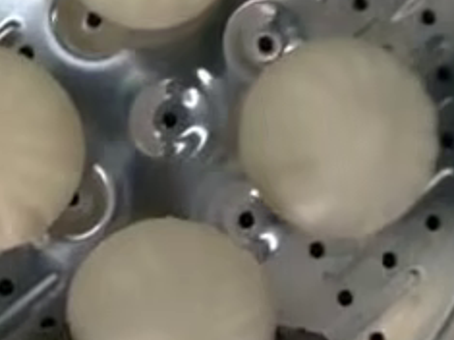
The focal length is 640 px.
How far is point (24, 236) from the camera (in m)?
0.23
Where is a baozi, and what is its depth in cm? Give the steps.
Pixel: (167, 306)
Edge pixels: (68, 308), (273, 308)
Apparent span = 273 - 68 = 205 px
Physical span ≈ 7.3 cm
Distance from the camera = focal length · physical span / apparent span = 640 · 7.3 / 205 = 22.8 cm
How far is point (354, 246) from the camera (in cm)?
26.1
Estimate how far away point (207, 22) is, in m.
0.26
